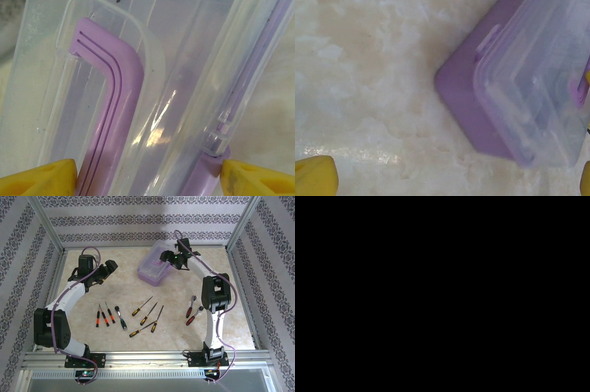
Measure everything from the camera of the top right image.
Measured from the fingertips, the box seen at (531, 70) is 21 cm away.
